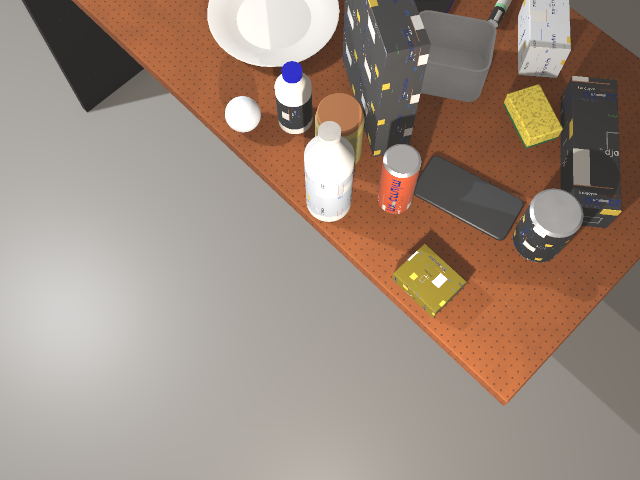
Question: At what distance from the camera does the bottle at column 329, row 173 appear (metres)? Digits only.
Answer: 1.01

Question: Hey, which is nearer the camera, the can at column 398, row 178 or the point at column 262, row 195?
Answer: can at column 398, row 178

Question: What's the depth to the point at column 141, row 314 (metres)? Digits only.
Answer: 1.85

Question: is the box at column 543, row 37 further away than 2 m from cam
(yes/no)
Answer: No.

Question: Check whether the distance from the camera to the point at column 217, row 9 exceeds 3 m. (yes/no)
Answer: No.

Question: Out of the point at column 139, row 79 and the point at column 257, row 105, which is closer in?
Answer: point at column 257, row 105

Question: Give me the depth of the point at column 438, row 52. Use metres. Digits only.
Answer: 1.27

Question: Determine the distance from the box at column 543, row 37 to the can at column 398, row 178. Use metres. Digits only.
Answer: 0.36

